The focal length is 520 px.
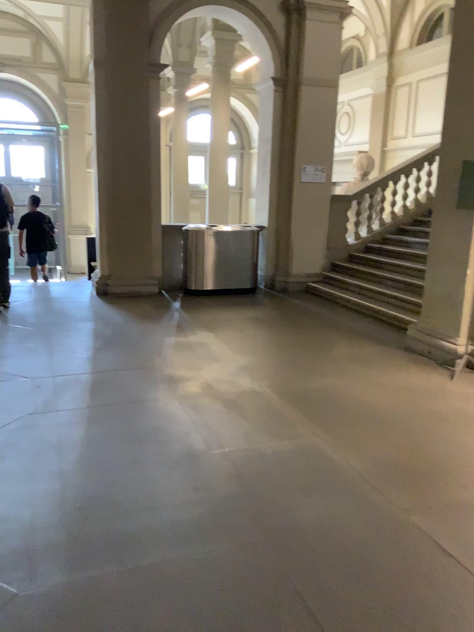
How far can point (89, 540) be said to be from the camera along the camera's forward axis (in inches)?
89.8

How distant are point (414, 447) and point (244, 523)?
1342 millimetres

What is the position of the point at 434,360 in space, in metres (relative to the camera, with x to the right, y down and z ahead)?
(1.84, 0.48, 4.86)

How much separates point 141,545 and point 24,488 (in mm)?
774

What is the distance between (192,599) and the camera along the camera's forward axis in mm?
1963

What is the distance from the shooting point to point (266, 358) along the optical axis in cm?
486

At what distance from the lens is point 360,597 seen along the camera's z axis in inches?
79.0

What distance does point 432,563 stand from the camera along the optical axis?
7.24 feet

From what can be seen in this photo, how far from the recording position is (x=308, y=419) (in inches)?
141

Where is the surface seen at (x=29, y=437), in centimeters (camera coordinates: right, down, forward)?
(-126, 78, 319)

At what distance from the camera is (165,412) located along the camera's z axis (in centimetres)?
363

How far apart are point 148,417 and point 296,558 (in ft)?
5.28

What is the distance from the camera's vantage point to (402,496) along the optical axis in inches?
106

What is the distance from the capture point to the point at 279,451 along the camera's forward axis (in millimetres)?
3125

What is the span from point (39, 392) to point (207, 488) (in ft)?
5.90

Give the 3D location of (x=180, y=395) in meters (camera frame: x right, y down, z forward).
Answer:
(-0.42, 0.65, 3.95)

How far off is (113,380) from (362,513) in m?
2.35
